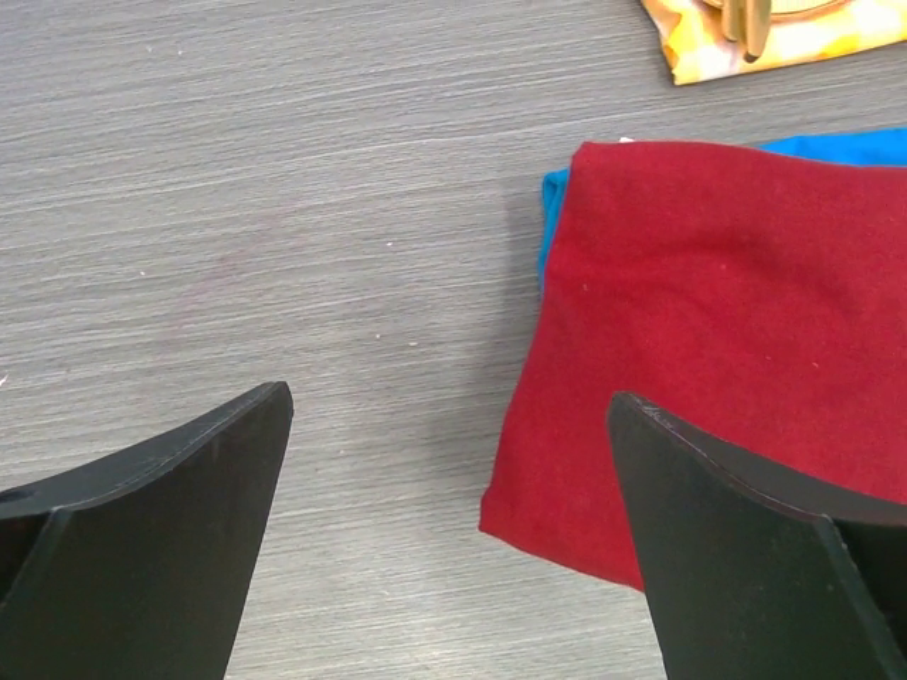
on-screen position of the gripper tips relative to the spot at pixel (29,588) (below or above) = above
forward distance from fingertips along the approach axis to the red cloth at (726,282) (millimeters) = 93
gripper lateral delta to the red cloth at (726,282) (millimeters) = 121 right
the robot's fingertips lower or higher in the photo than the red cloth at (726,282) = lower
